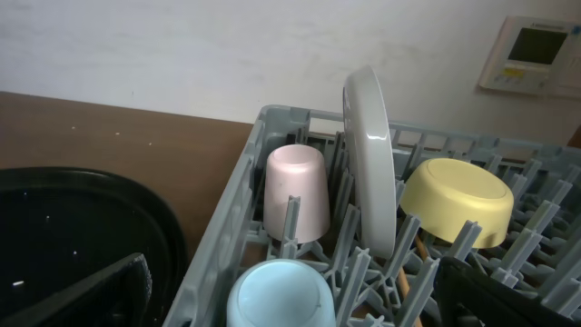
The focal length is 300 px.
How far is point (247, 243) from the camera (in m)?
0.317
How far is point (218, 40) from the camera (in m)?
0.547
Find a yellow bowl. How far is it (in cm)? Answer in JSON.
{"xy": [458, 196], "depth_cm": 28.7}
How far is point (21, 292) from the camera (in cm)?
24.7
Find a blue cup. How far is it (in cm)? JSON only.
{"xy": [276, 295], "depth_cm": 15.9}
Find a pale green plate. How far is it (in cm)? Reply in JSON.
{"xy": [371, 163], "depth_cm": 20.6}
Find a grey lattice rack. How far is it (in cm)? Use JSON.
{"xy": [227, 209], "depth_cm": 22.6}
